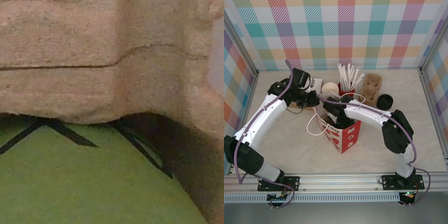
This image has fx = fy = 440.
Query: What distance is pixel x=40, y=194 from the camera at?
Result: approx. 0.072 meters
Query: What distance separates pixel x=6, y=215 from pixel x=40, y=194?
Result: approx. 0.007 meters
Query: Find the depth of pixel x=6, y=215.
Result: approx. 0.067 meters
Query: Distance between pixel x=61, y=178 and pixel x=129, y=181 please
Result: approx. 0.013 meters
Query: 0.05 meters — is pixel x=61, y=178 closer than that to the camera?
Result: no
